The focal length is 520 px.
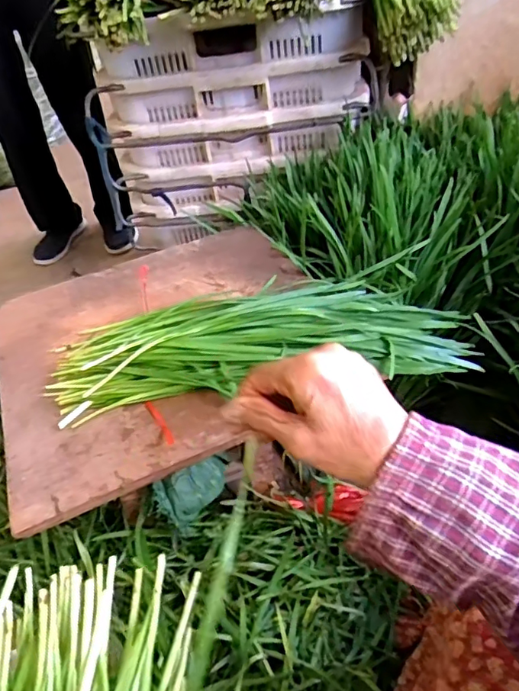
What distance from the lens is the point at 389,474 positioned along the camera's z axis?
27.8cm

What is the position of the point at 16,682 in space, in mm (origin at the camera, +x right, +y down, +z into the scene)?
(-136, 189, 294)

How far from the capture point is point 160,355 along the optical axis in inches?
23.21

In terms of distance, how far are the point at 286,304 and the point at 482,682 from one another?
403 millimetres

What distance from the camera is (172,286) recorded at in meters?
0.774

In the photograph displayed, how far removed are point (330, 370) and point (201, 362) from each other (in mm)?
301

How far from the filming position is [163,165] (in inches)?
37.31

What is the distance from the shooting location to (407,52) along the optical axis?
0.775 meters

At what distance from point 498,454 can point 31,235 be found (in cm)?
168.0

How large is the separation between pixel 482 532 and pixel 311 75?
2.650 feet

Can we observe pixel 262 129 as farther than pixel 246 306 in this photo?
Yes

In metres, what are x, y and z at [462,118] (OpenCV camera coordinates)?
(0.336, -0.376, 0.868)

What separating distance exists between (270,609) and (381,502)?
397 millimetres

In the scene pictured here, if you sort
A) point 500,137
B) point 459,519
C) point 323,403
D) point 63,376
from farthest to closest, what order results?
point 500,137
point 63,376
point 323,403
point 459,519

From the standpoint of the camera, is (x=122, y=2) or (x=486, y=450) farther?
(x=122, y=2)

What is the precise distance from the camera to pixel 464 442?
0.958ft

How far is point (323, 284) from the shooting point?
704mm

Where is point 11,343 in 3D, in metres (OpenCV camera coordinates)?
(-0.332, -0.003, 0.700)

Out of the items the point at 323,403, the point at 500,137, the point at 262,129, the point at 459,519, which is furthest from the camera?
the point at 262,129

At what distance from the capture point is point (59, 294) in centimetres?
77.2

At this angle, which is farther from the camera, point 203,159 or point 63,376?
point 203,159

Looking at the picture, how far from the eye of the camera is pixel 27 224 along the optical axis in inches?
67.43

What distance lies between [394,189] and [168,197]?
0.417 m
